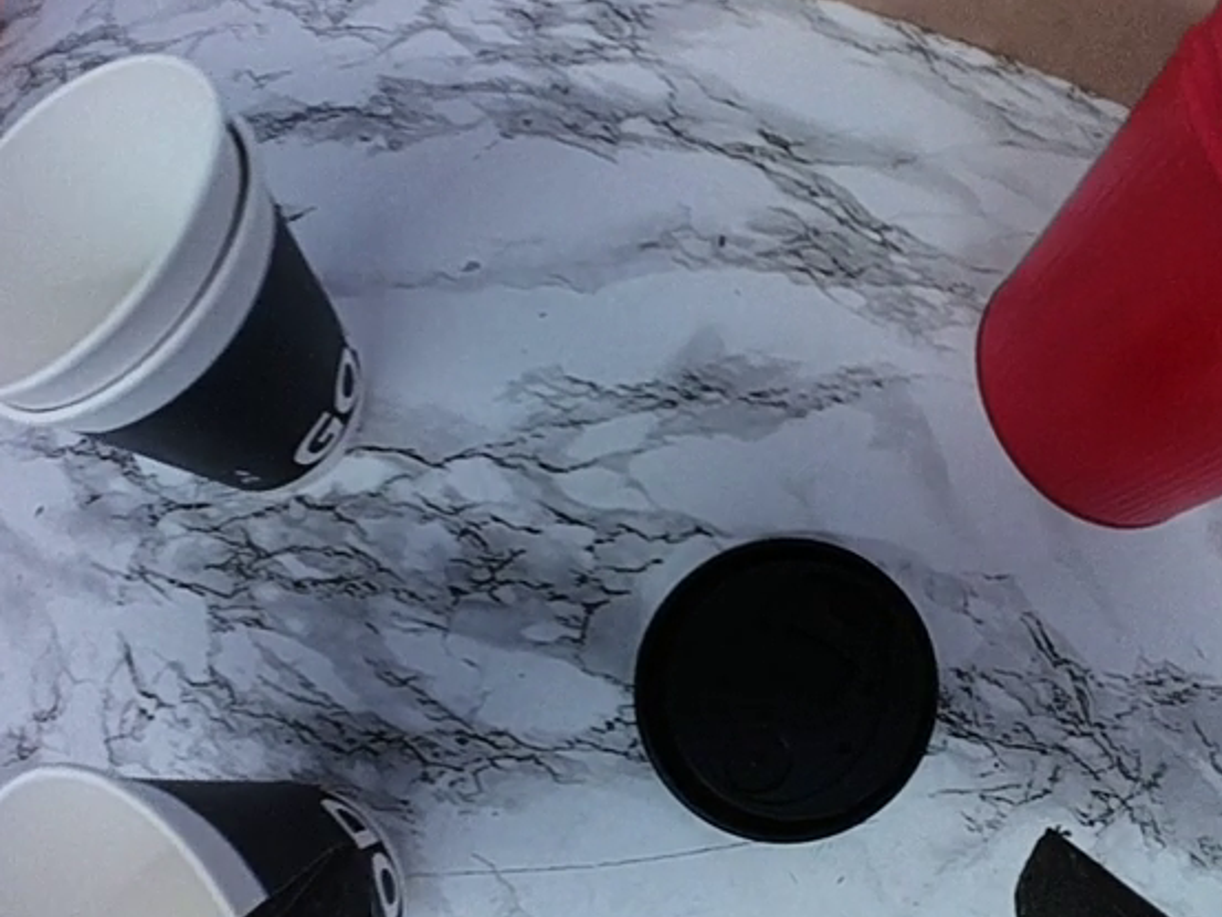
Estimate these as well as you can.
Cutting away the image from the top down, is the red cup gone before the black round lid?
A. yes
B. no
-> A
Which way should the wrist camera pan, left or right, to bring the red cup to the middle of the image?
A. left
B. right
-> B
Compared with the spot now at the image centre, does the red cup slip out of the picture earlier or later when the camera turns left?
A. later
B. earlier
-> B
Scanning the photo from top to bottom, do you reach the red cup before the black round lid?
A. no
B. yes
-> B
